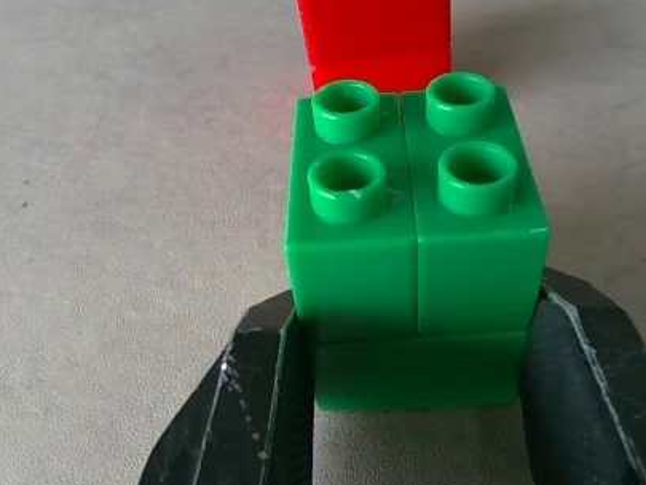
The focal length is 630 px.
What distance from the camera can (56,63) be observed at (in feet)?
0.630

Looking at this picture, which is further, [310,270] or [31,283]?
[31,283]

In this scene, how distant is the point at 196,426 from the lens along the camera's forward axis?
0.072 metres

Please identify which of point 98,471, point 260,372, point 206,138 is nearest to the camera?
point 260,372

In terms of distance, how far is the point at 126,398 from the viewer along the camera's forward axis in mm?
106

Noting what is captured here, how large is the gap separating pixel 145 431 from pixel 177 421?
30mm

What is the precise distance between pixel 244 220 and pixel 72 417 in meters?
0.050

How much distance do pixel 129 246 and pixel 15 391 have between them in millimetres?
36

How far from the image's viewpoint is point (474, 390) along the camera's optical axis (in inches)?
3.60

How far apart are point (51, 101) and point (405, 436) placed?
0.466 feet

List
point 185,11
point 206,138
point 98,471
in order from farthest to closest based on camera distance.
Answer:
point 185,11, point 206,138, point 98,471

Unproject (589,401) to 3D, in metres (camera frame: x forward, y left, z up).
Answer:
(0.072, -0.031, -0.019)

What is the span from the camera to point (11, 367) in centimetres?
11.6

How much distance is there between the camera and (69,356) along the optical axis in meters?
0.115

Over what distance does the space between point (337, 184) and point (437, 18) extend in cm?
6.4

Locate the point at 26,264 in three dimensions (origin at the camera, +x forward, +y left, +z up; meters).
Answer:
(0.135, 0.063, -0.005)

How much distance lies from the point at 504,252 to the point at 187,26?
0.500 ft

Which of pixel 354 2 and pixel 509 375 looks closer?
pixel 509 375

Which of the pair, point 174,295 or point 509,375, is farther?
point 174,295

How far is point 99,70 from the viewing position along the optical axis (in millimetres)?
186

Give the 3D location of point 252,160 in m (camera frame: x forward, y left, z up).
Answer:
(0.147, 0.016, 0.019)

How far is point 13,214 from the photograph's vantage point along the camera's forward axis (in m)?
0.147

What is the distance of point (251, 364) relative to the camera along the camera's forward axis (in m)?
0.078
